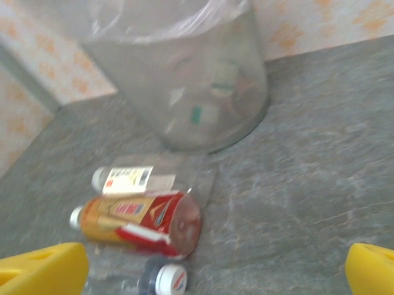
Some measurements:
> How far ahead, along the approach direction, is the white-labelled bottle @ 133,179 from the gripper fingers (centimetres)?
23.6 cm
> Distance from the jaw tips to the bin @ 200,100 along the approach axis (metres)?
0.276 m
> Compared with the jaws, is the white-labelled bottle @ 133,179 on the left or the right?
Left
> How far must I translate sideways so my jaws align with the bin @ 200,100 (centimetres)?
Left by 2.1 cm
